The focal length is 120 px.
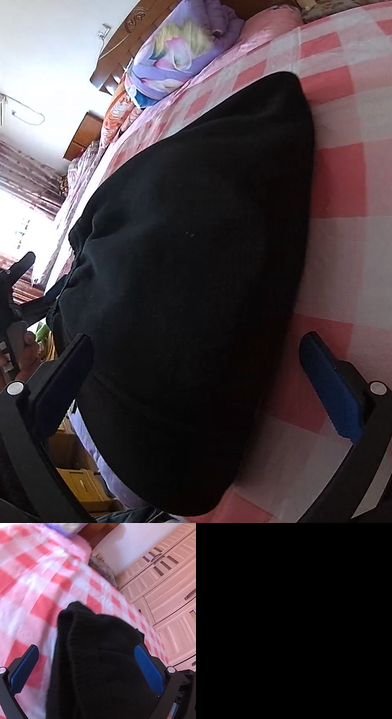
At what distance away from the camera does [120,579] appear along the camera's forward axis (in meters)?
1.763

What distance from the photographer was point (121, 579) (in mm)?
1763

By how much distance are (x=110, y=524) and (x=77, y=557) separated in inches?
51.66

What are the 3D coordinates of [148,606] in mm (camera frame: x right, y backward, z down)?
(530, -1126, -147)

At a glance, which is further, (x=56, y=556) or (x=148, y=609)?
(x=148, y=609)

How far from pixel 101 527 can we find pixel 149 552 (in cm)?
83.7

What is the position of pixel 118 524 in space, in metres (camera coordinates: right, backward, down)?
(0.343, -1.271, -1.401)

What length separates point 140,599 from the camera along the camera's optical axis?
49.67 inches

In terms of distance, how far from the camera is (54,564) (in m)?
0.313

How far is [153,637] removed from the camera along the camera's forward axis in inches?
26.97

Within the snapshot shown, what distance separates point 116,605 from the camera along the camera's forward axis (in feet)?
1.533

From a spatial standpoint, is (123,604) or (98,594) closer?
(98,594)

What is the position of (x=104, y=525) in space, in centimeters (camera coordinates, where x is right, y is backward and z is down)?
(12.0, -118.5, -127.9)

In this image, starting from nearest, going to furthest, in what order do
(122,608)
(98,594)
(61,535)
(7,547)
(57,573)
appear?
(7,547) → (57,573) → (98,594) → (122,608) → (61,535)

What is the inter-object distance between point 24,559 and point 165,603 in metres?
1.123

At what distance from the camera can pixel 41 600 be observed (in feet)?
0.700

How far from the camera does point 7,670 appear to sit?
5.8cm

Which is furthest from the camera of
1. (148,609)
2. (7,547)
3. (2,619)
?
(148,609)

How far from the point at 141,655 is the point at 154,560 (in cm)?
168.1

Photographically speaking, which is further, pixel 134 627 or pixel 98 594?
pixel 134 627

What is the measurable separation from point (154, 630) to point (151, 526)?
166.0cm

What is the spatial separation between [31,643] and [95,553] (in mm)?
1745

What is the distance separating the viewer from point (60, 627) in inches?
6.32
